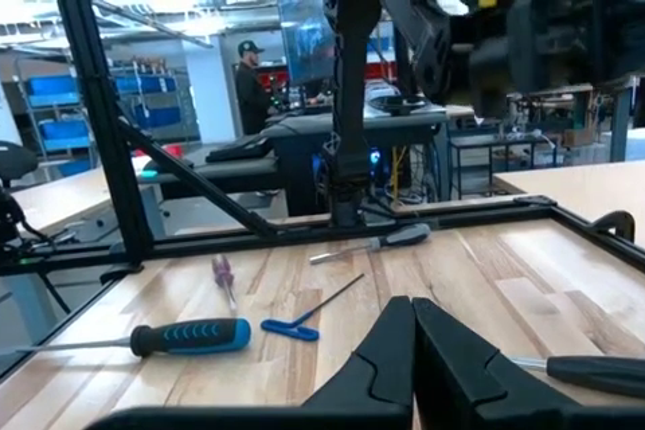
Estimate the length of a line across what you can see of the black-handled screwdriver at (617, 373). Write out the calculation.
True size ≈ 2.8 cm
Edge pixels: (615, 392), (620, 357)
Size in the image = √((620 - 615)² + (392 - 357)²) = 35 px
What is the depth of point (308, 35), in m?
1.307
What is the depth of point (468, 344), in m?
0.078
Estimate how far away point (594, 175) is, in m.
1.135
